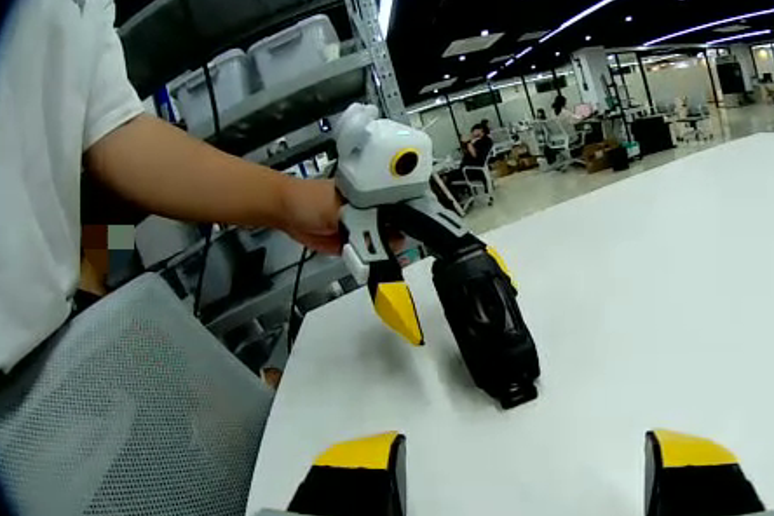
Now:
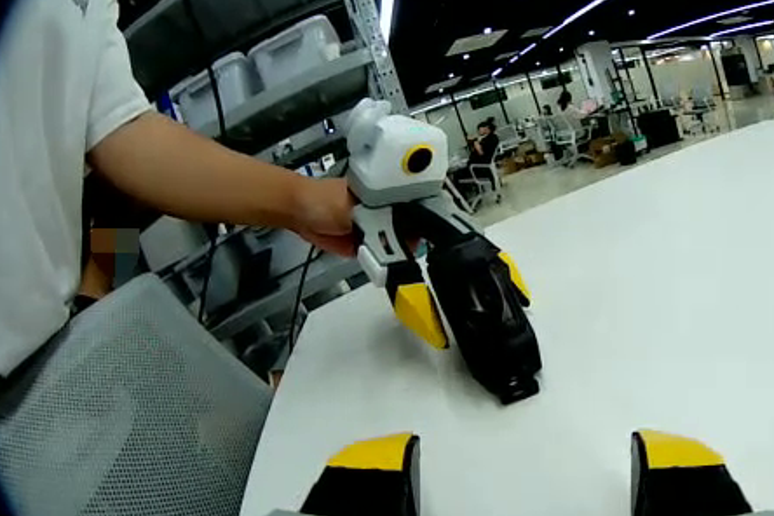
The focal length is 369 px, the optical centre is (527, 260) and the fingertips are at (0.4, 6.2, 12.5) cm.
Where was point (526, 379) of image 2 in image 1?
[526, 386]
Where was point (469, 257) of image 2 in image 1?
[476, 271]
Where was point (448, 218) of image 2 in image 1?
[437, 218]
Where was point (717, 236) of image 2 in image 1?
[708, 249]
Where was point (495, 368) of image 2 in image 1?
[496, 374]
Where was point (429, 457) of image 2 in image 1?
[417, 457]
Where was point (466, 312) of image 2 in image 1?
[469, 321]
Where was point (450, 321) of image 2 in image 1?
[453, 328]
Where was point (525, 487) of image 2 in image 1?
[526, 487]
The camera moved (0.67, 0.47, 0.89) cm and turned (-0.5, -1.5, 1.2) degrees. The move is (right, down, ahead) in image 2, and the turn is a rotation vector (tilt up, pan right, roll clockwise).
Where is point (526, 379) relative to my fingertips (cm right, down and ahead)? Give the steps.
Match in image 1: (526, 386)
Lens distortion: small
With the camera's turn undone = (526, 386) rotated by (0.5, 1.5, -1.2) degrees = (538, 382)
Disparity in x = 538 − 526 = 12 px
Pixels from centre = 538 − 527 = 11 px
Depth = (focal length × move right − pixels from centre × move ahead) ÷ disparity = (369 × 0.67 − 11 × 0.89) ÷ 12 = (247.23 − 9.79) ÷ 12 = 237.44 ÷ 12 = 19.8 cm
Right of the camera ≈ -0.1 cm
Down from the camera ≈ 6.6 cm
From the fingertips = (right, down, depth) − fingertips = (-0.1, 6.6, 19.8) − (0.4, 6.2, 12.5) = (-0.5, 0.4, 7.3) cm
Would closing now pinch that exact spot? no
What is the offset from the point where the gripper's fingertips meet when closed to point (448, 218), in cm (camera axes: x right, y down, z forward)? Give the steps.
Match in image 1: (437, 218)
Lens distortion: small
With the camera's turn undone = (437, 218) rotated by (0.5, 1.5, -1.2) degrees = (446, 217)
Disparity in x = 446 − 448 = -2 px, too small to triangulate
Estimated depth ≈ 30.0 cm
Right of the camera = (x − centre x) × depth ÷ focal length = (448 − 527) × 30.0 ÷ 369 = -6.4 cm
Down from the camera = (y − centre y) × depth ÷ focal length = (218 − 260) × 30.0 ÷ 369 = -3.4 cm
From the fingertips = (right, down, depth) − fingertips = (-6.4, -3.4, 30.0) − (0.4, 6.2, 12.5) = (-6.8, -9.6, 17.5) cm
Would closing now pinch that exact spot? no
